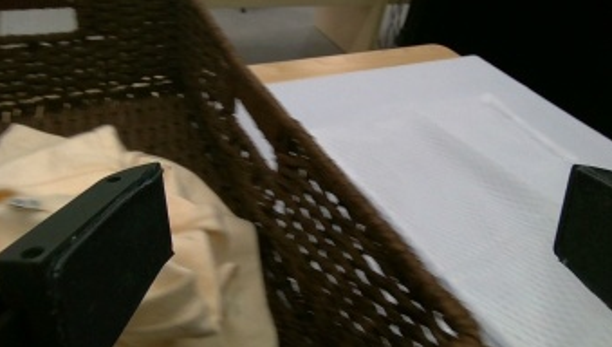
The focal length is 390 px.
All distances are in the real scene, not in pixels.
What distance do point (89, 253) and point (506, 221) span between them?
14.25 inches

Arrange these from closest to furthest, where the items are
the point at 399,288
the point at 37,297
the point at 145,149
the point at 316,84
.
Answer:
the point at 37,297 → the point at 399,288 → the point at 145,149 → the point at 316,84

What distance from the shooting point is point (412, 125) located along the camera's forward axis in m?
0.448

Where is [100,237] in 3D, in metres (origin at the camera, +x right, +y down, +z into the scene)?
(-0.037, 0.011, 0.071)

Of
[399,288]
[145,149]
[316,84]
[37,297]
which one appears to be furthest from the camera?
[316,84]

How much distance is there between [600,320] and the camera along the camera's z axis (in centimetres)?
28.9

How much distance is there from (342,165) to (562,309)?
21.5cm

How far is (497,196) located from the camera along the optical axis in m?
0.378

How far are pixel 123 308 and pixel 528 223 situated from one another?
14.53 inches

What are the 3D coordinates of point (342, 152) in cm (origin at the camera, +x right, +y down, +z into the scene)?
(3.7, -2.1, 39.3)

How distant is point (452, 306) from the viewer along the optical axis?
0.158m

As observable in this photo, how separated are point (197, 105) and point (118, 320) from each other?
1.040 ft

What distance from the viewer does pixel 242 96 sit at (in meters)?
0.276

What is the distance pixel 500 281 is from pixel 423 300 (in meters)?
0.177

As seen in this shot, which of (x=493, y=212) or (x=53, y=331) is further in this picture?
(x=493, y=212)

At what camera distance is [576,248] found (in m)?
0.082

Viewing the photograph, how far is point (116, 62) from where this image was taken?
1.239ft

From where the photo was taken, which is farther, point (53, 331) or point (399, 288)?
point (399, 288)

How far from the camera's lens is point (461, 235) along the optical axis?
333 millimetres

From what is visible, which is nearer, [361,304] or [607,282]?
[607,282]

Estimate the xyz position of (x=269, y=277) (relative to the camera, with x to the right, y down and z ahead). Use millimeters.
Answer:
(-25, 72, 272)

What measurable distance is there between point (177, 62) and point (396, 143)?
24.0cm

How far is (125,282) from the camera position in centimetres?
7.9
